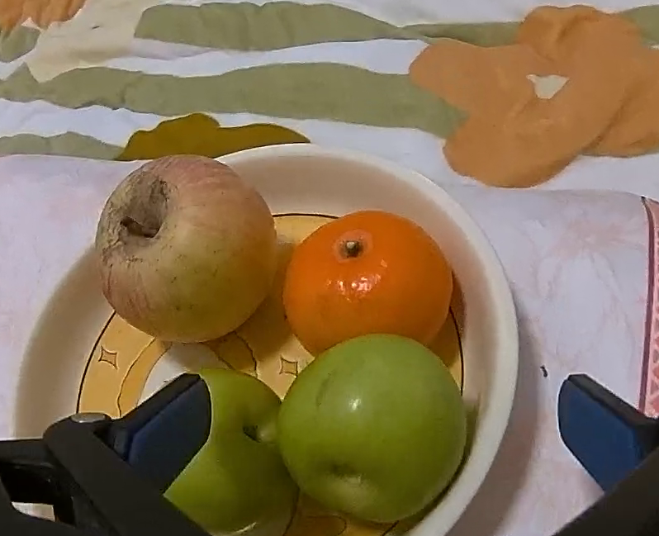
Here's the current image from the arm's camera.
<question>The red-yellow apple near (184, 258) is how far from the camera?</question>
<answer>About 20.6 cm.</answer>
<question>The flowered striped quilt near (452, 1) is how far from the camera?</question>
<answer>About 64.2 cm.</answer>
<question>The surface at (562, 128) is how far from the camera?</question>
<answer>About 51.0 cm.</answer>
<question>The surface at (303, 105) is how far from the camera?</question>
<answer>About 62.1 cm.</answer>
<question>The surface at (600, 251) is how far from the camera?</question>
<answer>About 23.0 cm.</answer>
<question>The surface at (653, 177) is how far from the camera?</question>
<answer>About 46.4 cm.</answer>
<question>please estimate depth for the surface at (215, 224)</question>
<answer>About 21.0 cm.</answer>
